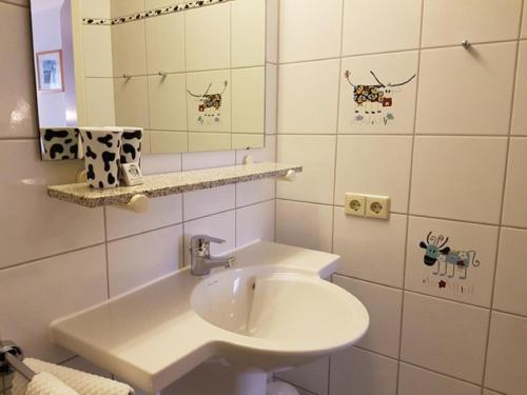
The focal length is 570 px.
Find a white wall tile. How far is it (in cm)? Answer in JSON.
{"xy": [459, 177], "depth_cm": 149.4}
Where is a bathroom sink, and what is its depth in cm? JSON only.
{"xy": [277, 314], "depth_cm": 154.0}
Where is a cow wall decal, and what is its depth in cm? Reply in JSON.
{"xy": [374, 98], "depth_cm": 159.8}
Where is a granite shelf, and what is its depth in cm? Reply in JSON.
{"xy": [170, 183], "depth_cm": 128.5}
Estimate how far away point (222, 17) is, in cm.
167.6
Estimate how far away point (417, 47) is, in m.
1.51
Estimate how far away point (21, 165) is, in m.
1.16
